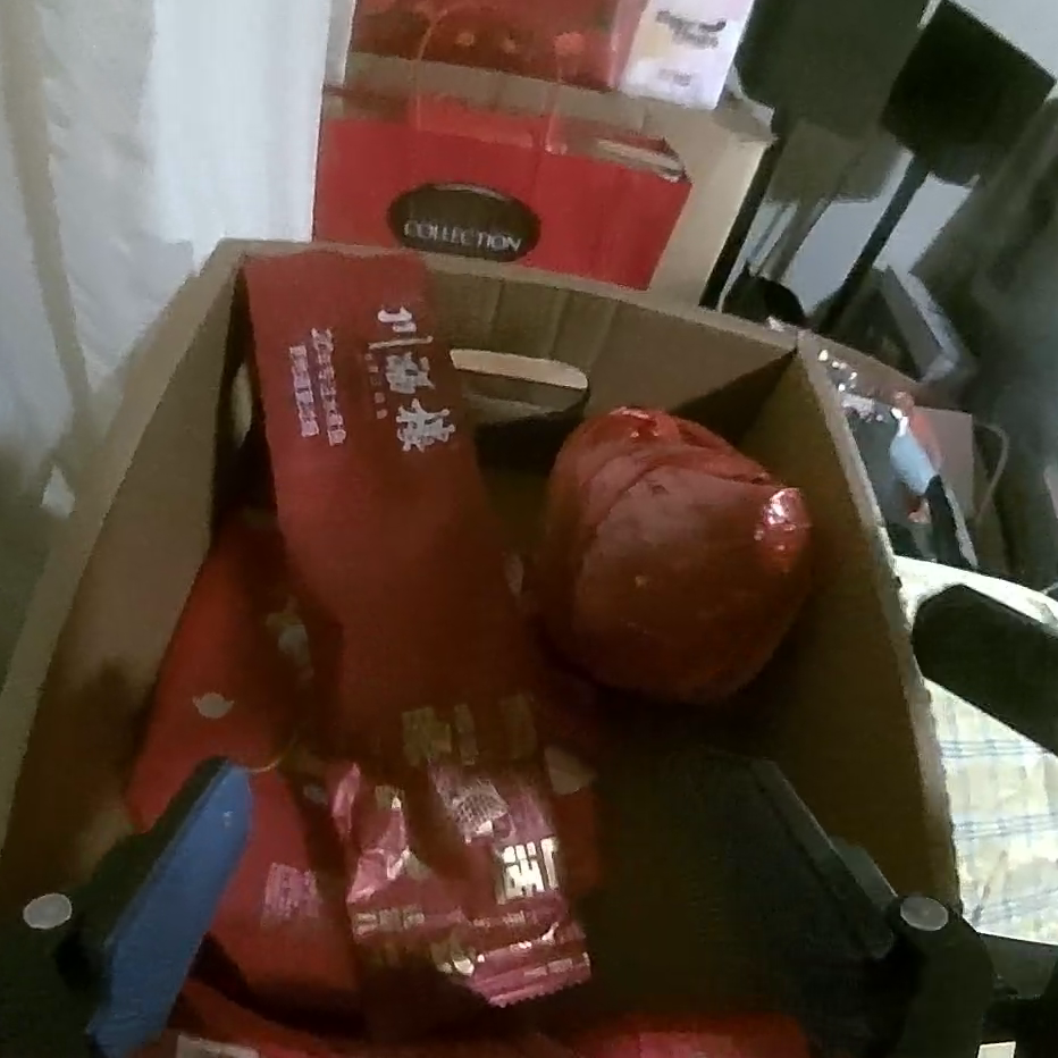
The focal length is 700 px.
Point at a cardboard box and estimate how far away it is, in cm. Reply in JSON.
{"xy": [720, 144], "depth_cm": 46.9}
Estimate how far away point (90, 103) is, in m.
0.15
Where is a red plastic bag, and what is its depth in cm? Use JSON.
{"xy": [676, 554], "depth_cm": 19.4}
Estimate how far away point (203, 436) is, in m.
0.21
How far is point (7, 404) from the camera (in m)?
0.26
